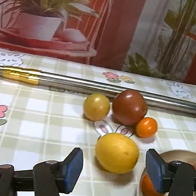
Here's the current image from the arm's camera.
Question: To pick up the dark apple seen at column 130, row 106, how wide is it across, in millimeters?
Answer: approximately 56 millimeters

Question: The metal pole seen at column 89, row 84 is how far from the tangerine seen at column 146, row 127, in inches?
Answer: approximately 5.4 inches

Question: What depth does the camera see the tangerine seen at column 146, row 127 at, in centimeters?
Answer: approximately 33.3 centimeters

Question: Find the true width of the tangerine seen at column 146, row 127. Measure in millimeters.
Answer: approximately 38 millimeters

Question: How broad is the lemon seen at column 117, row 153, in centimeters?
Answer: approximately 5.7 centimeters

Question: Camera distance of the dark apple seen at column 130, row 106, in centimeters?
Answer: approximately 33.5 centimeters

